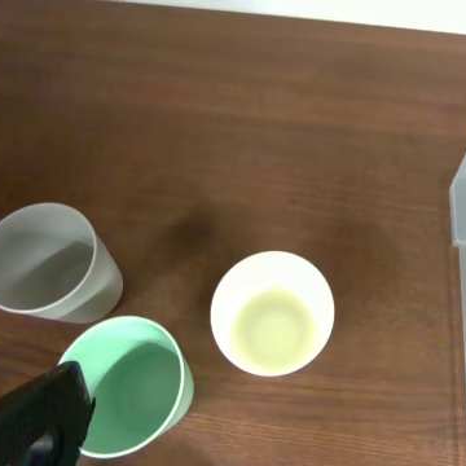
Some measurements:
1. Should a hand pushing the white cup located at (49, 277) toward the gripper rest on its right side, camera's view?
No
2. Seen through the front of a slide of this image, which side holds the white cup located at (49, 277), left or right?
Left
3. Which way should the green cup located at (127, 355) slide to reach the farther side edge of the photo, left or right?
Right
